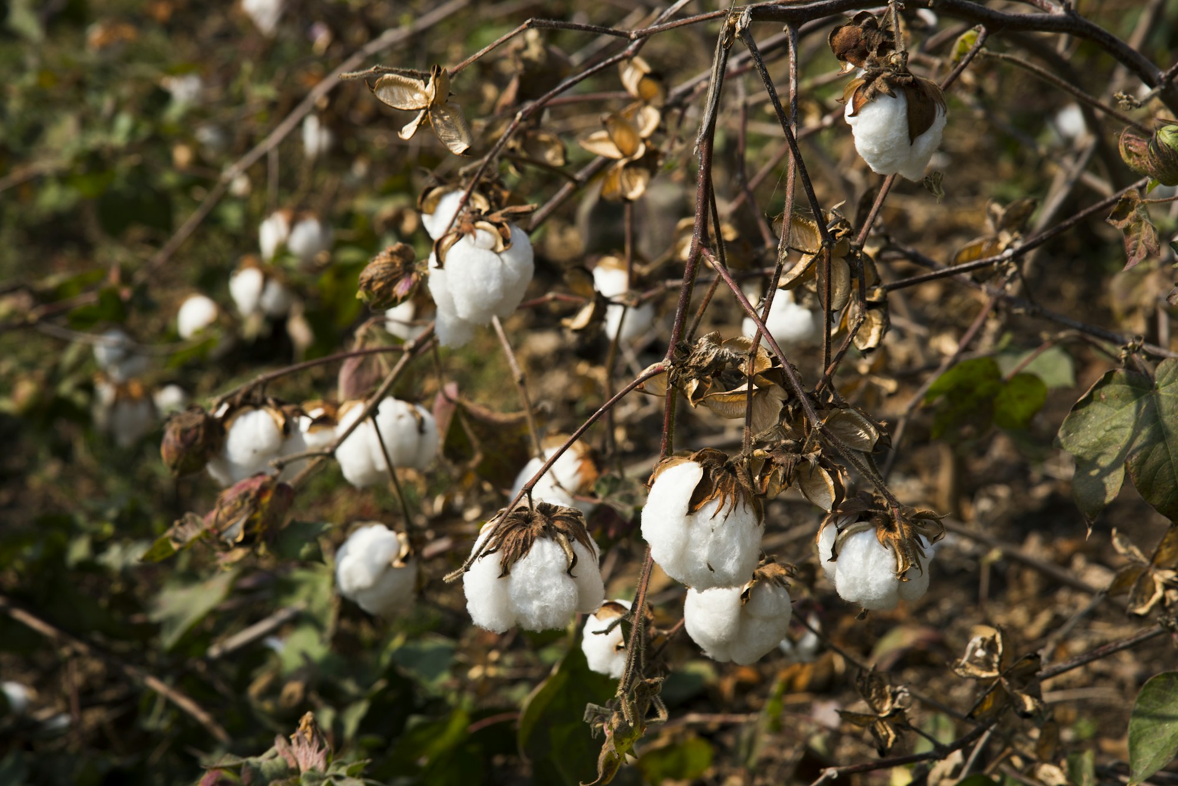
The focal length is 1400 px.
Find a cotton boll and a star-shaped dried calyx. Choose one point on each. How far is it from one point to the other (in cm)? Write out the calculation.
Cotton boll: at (893, 135), depth ≈ 65.6 cm
Star-shaped dried calyx: at (536, 527), depth ≈ 67.4 cm
Difference in the image plane ≈ 25.0 cm
Depth difference = 67.4 − 65.6 = 1.8 cm
Distance = √(difference in the image plane² + depth difference²) = √(25.0² + 1.8²) = 25.1 cm
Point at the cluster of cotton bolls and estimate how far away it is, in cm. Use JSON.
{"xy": [475, 273], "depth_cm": 74.5}
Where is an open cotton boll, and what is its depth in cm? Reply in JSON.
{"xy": [700, 532], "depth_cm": 62.3}
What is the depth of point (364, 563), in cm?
87.5
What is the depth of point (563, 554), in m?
0.670
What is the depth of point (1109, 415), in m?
0.749
